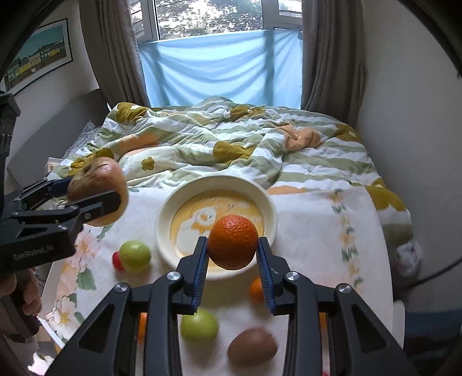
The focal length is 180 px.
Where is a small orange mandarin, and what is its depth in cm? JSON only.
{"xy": [232, 241], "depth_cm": 10.4}
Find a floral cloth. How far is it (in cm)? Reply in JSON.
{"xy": [318, 231], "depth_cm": 28.2}
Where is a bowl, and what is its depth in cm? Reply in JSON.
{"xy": [173, 211], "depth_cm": 31.7}
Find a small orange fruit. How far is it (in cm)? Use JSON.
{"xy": [256, 288], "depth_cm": 20.6}
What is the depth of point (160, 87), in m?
1.261
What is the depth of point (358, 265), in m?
0.227
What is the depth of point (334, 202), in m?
0.323
